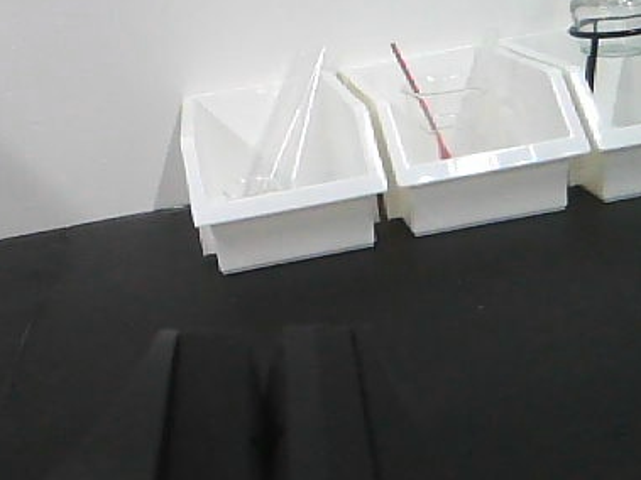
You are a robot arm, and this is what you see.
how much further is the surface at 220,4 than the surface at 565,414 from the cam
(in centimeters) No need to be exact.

36cm farther.

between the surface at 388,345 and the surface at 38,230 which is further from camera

The surface at 38,230 is the farther one.

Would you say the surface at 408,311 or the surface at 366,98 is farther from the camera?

Probably the surface at 366,98.

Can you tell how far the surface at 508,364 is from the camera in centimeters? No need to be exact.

Estimated at 50cm.

